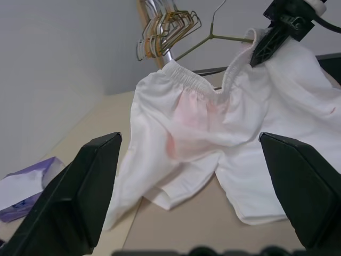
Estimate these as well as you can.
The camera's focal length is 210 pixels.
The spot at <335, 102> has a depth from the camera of 0.280 metres.
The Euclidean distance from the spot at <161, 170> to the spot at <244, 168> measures 0.127 metres.
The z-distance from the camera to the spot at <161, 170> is 0.321 metres.
